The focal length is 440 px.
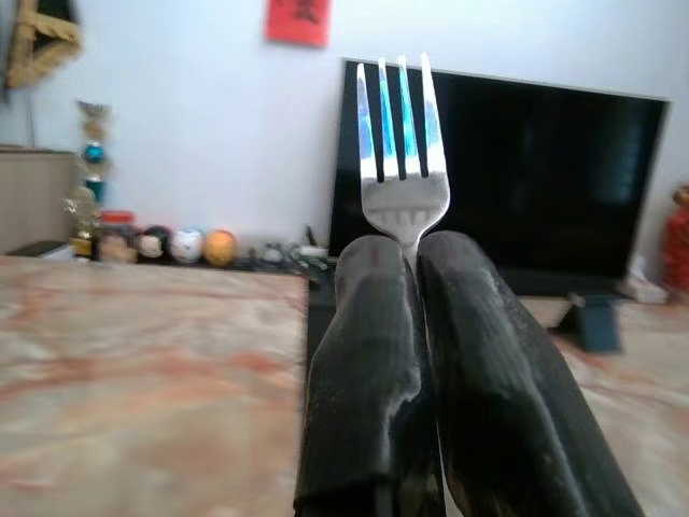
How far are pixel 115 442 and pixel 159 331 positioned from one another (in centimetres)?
22.2

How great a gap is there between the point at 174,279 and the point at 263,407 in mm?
487

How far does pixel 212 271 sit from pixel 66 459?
568mm

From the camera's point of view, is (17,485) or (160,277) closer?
(17,485)

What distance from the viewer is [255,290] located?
79.4 cm

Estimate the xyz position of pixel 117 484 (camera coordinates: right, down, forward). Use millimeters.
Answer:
(-162, 162, 304)

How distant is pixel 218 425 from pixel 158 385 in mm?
95

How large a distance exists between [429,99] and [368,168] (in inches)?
1.40

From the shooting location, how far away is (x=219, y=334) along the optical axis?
1.854ft

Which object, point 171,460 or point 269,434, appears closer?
point 171,460

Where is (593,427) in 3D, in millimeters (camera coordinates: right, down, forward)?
(36, 25, 63)

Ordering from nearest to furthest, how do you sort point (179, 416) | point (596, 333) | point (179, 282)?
point (179, 416)
point (596, 333)
point (179, 282)

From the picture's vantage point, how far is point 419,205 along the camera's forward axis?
11.2 centimetres

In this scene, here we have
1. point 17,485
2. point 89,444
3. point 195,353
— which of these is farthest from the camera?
point 195,353

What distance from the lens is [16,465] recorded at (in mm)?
313

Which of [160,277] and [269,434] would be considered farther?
[160,277]

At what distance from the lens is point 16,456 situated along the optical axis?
0.322 meters

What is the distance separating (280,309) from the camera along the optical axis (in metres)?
0.693

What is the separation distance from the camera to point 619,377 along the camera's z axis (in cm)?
54.5

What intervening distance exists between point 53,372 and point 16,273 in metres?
0.482

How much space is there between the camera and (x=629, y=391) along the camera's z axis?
0.509 metres

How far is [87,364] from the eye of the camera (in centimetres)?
46.0

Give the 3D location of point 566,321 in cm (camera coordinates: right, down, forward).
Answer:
(33.1, 10.2, 65.3)
